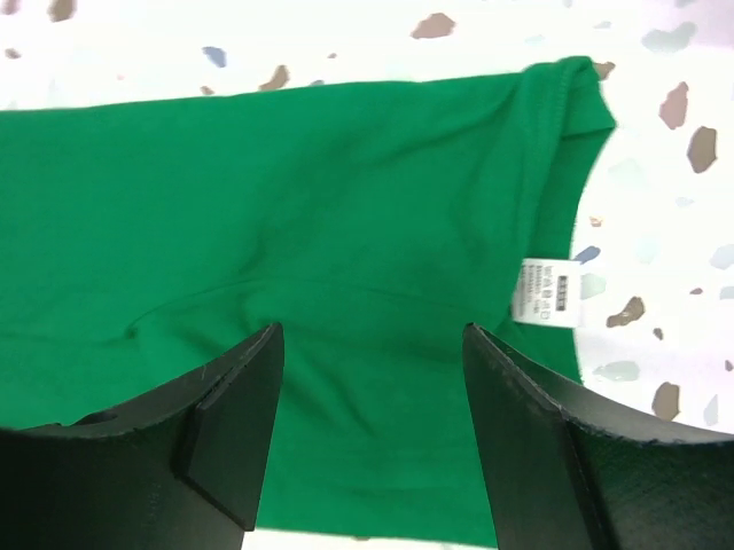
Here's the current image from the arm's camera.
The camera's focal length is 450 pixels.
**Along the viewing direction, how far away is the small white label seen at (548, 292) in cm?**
21.4cm.

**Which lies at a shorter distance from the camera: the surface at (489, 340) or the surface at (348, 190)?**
The surface at (489, 340).

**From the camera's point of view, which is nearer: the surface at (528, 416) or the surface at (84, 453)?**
The surface at (84, 453).

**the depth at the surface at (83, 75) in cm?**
24.1cm.

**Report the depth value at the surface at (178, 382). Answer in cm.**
9.5cm.

